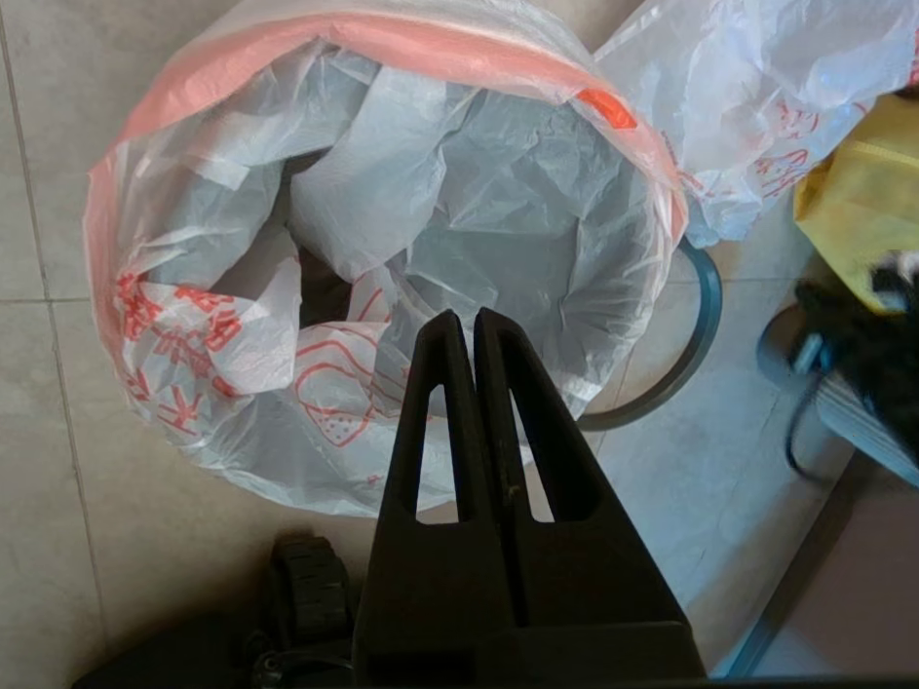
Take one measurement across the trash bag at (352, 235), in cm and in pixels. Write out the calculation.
Real size ≈ 22.7 cm
Edges: (111, 356), (623, 102)
Size in the image = √((623 - 111)² + (356 - 102)²) = 572 px
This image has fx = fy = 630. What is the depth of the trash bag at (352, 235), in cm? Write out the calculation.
Depth = focal length · real size / size in the image = 630 · 22.7 / 572 = 25.0 cm
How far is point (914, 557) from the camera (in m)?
1.012
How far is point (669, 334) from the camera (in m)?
0.727
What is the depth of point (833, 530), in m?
1.125
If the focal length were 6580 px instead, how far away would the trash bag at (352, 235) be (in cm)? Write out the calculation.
Depth = focal length · real size / size in the image = 6580 · 22.7 / 572 = 261.1 cm
